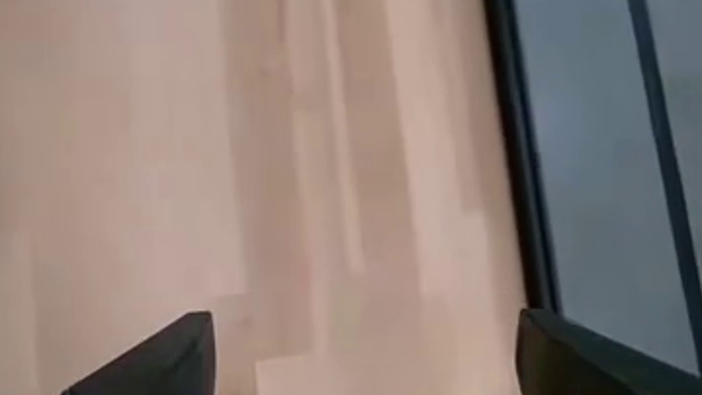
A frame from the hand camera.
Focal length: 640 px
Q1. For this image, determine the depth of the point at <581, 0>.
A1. About 193.5 centimetres.

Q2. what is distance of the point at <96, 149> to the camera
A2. Estimated at 42.2 centimetres.

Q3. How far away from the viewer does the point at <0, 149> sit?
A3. That's 39.5 centimetres.

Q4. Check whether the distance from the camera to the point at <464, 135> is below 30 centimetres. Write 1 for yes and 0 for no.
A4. 0

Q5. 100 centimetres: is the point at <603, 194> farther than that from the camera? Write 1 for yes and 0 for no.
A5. 1

